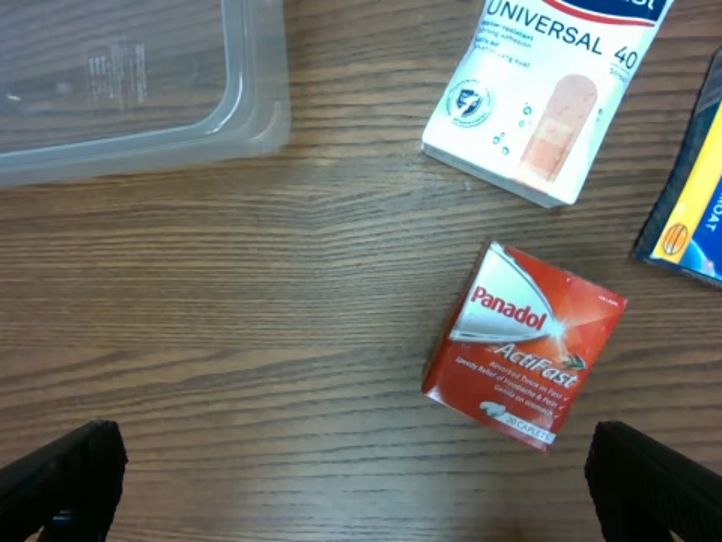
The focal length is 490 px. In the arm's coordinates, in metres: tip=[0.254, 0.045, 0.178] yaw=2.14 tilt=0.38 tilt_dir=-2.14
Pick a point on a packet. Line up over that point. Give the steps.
Packet: at (525, 112)
Going straight down, the gripper lands at: (405, 303)
Gap right in the image: about 0.056 m
Gap up in the image: about 0.096 m
Image right, in the arm's axes = (cos(yaw), sin(yaw)) = (cos(2.14), sin(2.14)) = (-0.539, 0.842)
Image up, in the arm's axes = (-sin(yaw), cos(yaw)) = (-0.842, -0.539)
Move = gap right * image right + gap up * image up = 0.056 * (-0.539, 0.842) + 0.096 * (-0.842, -0.539) = (-0.111, -0.005) m
Target = tip + move = (0.254, 0.045) + (-0.111, -0.005) = (0.143, 0.040) m
Distance to move = sqrt((-0.111)^2 + (-0.005)^2) = 0.111 m
Lined up already (within 0.02 m)? 0.111 >= 0.02, so no
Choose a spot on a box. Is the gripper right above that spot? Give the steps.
Box: at (536, 321)
Going straight down, the gripper lands at: (405, 303)
Gap right in the image: about 0.065 m
Gap up in the image: about -0.002 m
Image right, in the arm's axes = (cos(yaw), sin(yaw)) = (cos(2.14), sin(2.14)) = (-0.539, 0.842)
Image up, in the arm's axes = (-sin(yaw), cos(yaw)) = (-0.842, -0.539)
Move = gap right * image right + gap up * image up = 0.065 * (-0.539, 0.842) + (-0.002) * (-0.842, -0.539) = (-0.033, 0.056) m
Target = tip + move = (0.254, 0.045) + (-0.033, 0.056) = (0.221, 0.101) m
Distance to move = sqrt((-0.033)^2 + 0.056^2) = 0.065 m
Lined up (within 0.02 m)? 0.065 >= 0.02, so no
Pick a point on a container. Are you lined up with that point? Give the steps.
Container: at (84, 89)
Going straight down, the gripper lands at: (405, 303)
Gap right in the image: about -0.206 m
Gap up in the image: about 0.132 m
Image right, in the arm's axes = (cos(yaw), sin(yaw)) = (cos(2.14), sin(2.14)) = (-0.539, 0.842)
Image up, in the arm's axes = (-sin(yaw), cos(yaw)) = (-0.842, -0.539)
Move = gap right * image right + gap up * image up = -0.206 * (-0.539, 0.842) + 0.132 * (-0.842, -0.539) = (0.000, -0.245) m
Target = tip + move = (0.254, 0.045) + (0.000, -0.245) = (0.254, -0.200) m
Distance to move = sqrt(0.000^2 + (-0.245)^2) = 0.245 m
Lined up (within 0.02 m)? 0.245 >= 0.02, so no
